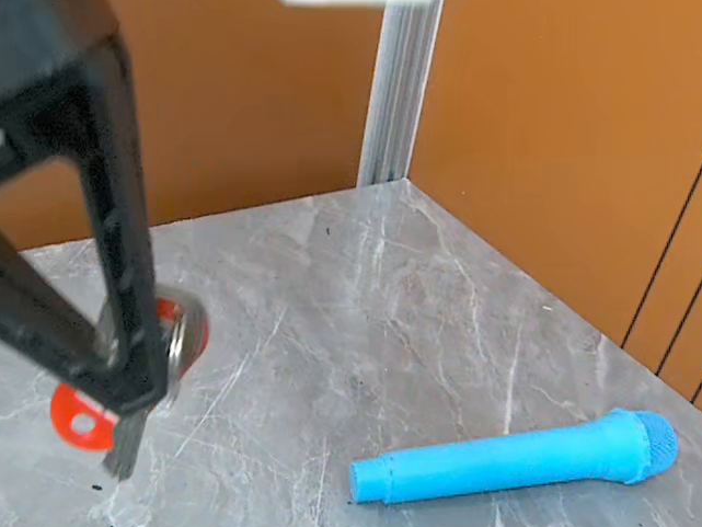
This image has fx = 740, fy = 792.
Between the point at (x=61, y=483) and the point at (x=525, y=163), the lens is nearest to the point at (x=61, y=483).
In this photo, of the point at (x=119, y=317) and the point at (x=284, y=169), the one closer to the camera is the point at (x=119, y=317).
In the comparison between the point at (x=240, y=113) and the point at (x=455, y=469), the closer to the camera is the point at (x=455, y=469).
